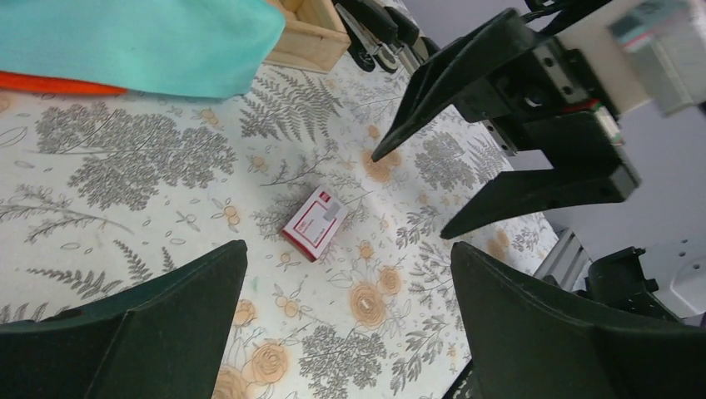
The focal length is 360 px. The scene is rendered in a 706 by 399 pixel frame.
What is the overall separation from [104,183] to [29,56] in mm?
90

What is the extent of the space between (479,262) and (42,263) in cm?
23.3

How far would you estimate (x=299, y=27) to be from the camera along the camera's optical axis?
36.9 centimetres

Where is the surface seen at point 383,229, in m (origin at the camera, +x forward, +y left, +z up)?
(0.384, -0.031, -0.028)

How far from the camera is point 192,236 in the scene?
0.26 metres

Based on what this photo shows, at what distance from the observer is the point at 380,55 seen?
0.55 m

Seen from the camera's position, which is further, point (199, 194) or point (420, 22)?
point (420, 22)

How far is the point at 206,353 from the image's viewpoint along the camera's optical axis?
111 mm

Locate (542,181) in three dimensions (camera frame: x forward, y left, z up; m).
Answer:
(0.240, -0.127, 0.015)

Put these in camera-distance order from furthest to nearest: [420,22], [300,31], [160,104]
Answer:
[420,22] → [300,31] → [160,104]

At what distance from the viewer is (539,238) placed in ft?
2.00

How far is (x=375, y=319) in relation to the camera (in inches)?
12.68

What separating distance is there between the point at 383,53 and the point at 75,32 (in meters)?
0.41

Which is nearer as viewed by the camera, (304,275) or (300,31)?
(304,275)

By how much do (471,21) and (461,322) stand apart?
615 mm

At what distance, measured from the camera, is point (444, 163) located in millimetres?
531

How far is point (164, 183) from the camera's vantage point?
26.3cm

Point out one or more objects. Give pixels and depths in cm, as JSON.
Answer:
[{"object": "small white-and-pink box", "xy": [315, 223], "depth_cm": 31.7}]
